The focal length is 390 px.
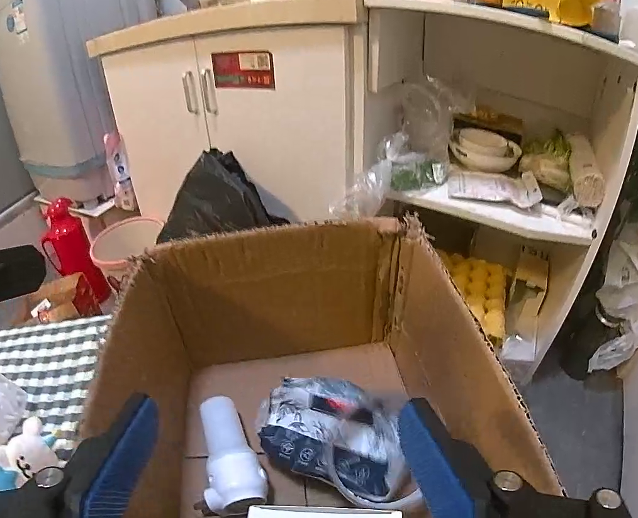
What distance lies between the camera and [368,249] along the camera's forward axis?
0.319 meters

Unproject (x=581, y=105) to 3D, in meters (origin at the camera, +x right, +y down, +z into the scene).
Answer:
(0.640, -0.385, 0.733)

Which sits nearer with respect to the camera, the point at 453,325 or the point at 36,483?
the point at 36,483

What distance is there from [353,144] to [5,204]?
132.5cm

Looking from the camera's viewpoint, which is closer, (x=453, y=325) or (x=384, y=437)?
(x=453, y=325)

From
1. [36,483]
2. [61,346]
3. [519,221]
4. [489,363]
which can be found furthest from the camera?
[519,221]

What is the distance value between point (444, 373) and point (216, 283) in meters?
0.194

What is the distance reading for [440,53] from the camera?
2.796 feet

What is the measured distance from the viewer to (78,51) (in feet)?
2.689

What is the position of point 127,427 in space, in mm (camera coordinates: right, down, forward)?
(-50, 44, 86)

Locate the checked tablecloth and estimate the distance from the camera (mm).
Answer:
(41, 359), 319 mm

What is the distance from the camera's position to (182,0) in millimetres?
905

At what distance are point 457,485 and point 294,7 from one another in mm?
679

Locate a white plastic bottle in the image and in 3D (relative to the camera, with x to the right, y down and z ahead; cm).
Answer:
(226, 456), at (-6.6, 14.5, 25.5)

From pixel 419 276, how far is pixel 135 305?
215mm

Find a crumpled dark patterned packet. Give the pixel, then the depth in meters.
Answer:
(330, 437), 0.270 meters

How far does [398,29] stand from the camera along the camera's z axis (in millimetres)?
657

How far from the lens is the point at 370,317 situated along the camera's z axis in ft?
1.203

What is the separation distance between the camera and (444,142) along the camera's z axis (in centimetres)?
73.7

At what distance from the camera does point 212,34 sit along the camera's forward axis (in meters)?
0.662
